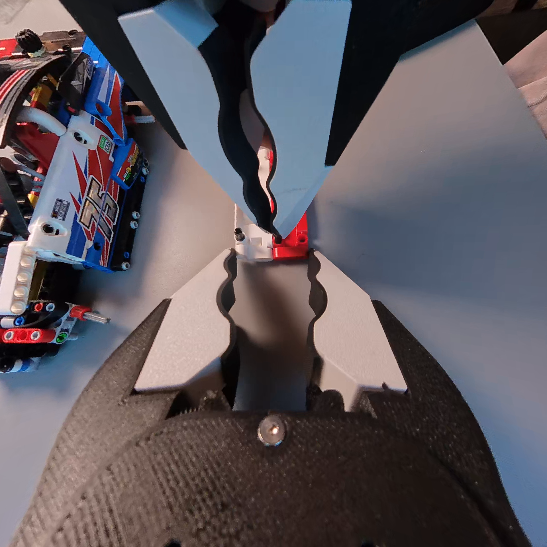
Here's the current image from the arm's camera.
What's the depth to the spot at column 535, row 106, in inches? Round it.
~7 inches
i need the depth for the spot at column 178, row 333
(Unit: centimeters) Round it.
~8 centimeters
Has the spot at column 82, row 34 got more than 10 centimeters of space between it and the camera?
yes
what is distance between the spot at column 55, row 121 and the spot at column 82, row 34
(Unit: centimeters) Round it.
~9 centimeters
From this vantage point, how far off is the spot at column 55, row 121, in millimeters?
~135 millimeters
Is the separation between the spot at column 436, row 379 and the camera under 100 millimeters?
yes
